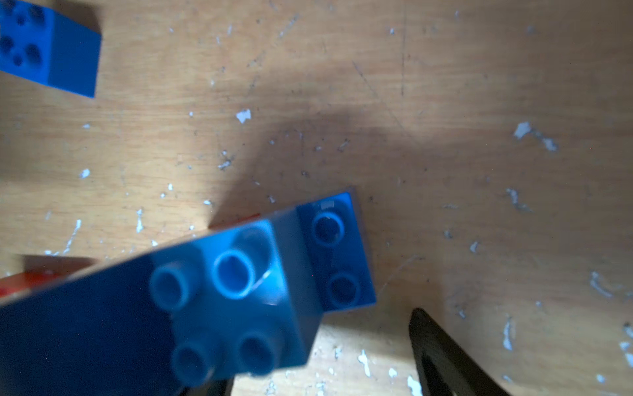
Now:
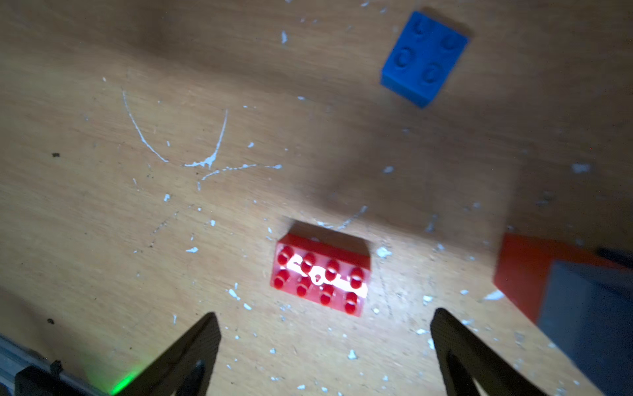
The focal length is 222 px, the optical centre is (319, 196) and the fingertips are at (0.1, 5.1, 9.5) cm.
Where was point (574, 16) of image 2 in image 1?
out of view
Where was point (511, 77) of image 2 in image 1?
[154, 41]
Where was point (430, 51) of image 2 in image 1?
[26, 36]
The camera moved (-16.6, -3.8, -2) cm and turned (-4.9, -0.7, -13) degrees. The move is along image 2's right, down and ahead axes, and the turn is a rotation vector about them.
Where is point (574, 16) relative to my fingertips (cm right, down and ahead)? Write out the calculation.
Same point in image 1: out of view, so can't triangulate
Estimated depth ~ 11.5 cm
Right of the camera ~ 13.2 cm
Down from the camera ~ -8.7 cm
From the fingertips = (right, down, depth) - fingertips = (13.2, -8.7, 11.5) - (0.1, 5.1, 9.5) = (13.1, -13.8, 2.0) cm
Would the fingertips close on that exact spot? no
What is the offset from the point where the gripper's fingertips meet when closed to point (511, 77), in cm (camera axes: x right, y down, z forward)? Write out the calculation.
Same point in image 1: (154, 41)
Lens distortion: small
Without the rotation = (154, 41) rotated by (4.9, 0.7, 13) degrees = (190, -24)
Shift in x = 190 - 511 = -321 px
Pixels from centre = 190 - 319 = -129 px
Depth = (focal length * move right - pixels from centre * move ahead) / shift = (222 * (-16.6) - (-129) * (-2)) / (-321) = (-3685.2 - 258) / (-321) = -3943.2 / (-321) = 12.3 cm
Right of the camera ~ 10.6 cm
Down from the camera ~ -6.2 cm
From the fingertips = (right, down, depth) - fingertips = (10.6, -6.2, 12.3) - (0.1, 5.1, 9.5) = (10.5, -11.3, 2.8) cm
Would the fingertips close on that exact spot? no
